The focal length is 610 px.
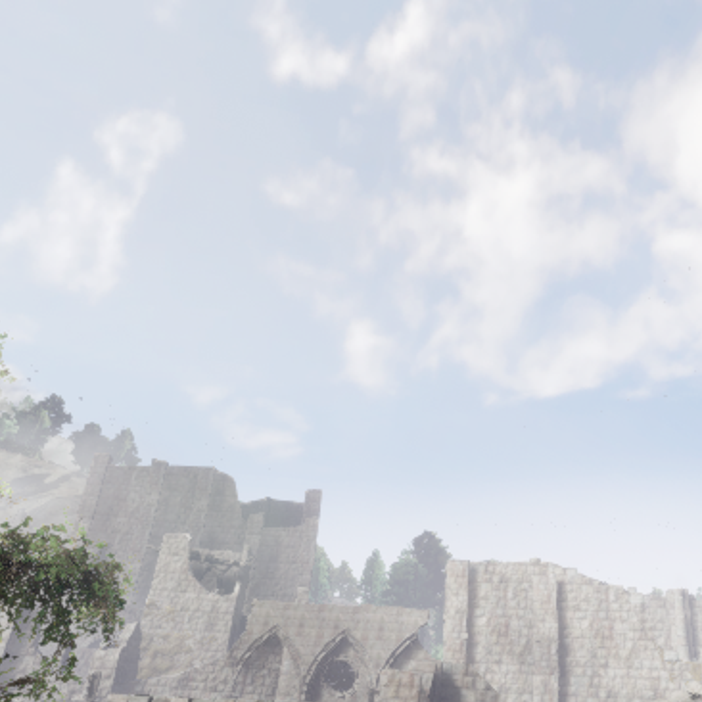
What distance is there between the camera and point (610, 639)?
30826 mm

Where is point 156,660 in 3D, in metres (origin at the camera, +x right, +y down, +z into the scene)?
(-12.76, 21.61, 43.59)

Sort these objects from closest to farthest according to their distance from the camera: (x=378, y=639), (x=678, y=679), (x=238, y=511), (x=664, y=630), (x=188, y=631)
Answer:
(x=678, y=679) → (x=378, y=639) → (x=664, y=630) → (x=188, y=631) → (x=238, y=511)

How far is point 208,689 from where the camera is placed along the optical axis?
112 ft

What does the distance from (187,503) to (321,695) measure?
2846 cm

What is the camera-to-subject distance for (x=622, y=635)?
101ft

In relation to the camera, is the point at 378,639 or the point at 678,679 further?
the point at 378,639

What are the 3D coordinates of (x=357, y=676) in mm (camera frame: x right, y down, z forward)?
(630, 18394, 33538)

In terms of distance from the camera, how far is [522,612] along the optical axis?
3282 centimetres

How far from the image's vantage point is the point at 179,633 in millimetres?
44454

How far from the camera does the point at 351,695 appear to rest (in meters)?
33.1

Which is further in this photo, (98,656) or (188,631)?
(188,631)

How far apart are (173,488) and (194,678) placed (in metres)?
26.4

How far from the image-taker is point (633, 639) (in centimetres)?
3047

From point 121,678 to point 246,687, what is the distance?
781cm

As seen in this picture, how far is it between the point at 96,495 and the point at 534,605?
41.1 metres

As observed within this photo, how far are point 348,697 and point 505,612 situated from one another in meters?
9.73

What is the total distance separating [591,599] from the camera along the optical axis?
105 feet

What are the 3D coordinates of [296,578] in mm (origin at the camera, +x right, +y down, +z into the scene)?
(-4344, 20851, 55257)

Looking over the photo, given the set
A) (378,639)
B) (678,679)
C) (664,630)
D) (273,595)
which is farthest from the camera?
(273,595)

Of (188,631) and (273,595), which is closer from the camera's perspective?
(188,631)

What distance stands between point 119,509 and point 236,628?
16600 millimetres

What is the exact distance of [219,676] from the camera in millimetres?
34364
